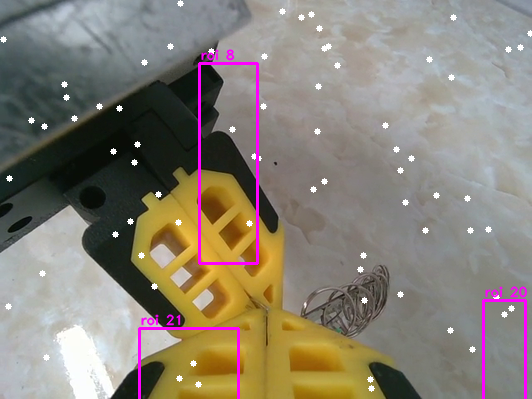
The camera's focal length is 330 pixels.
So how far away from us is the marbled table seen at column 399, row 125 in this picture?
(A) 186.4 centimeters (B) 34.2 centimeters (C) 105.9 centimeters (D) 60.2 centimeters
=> (B)
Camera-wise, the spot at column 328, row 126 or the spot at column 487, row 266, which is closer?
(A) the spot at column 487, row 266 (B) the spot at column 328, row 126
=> (A)
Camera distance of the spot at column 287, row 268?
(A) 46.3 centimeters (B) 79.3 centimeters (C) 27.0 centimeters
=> (C)
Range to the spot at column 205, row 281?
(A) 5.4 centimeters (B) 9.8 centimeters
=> (B)
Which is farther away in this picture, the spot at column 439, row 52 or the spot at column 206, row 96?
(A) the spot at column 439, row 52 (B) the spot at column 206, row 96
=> (A)
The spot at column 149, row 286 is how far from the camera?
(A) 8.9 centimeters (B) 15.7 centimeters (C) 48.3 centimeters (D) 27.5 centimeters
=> (A)
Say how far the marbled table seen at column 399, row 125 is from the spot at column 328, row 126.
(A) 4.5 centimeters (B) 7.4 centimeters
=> (B)
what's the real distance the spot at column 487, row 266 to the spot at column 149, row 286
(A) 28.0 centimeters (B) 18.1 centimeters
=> (A)
